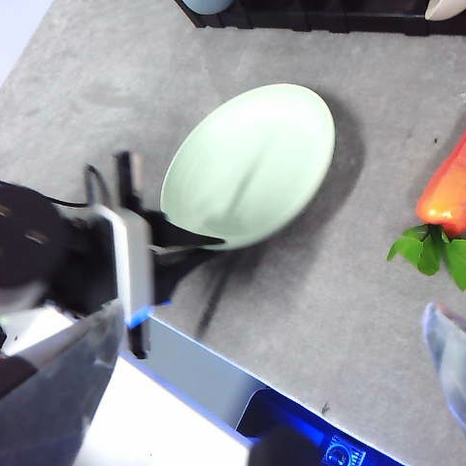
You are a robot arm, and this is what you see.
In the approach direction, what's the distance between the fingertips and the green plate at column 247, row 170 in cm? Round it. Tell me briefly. 35 centimetres forward.
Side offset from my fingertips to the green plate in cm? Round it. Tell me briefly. 3 centimetres left to line up with the green plate.
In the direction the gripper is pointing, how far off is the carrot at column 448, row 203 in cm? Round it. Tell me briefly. 20 centimetres.
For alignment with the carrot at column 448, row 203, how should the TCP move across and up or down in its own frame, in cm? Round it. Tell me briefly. The gripper should go 13 centimetres right and 3 centimetres down.
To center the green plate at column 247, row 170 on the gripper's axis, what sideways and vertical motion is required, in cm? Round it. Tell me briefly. You'd move 3 centimetres left and 4 centimetres down.
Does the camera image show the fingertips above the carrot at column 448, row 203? No.
